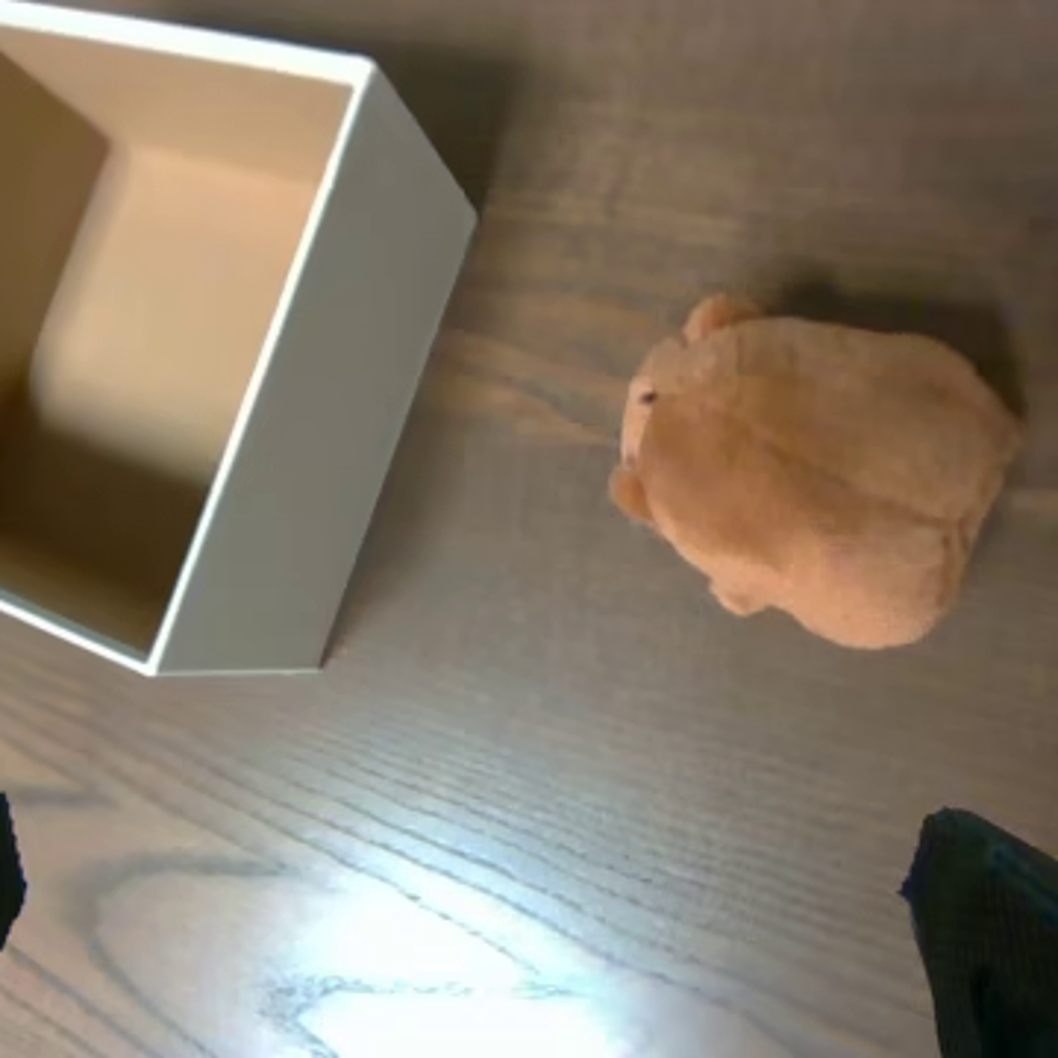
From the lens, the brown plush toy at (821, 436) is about 10 inches away.
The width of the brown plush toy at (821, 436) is 4 inches.
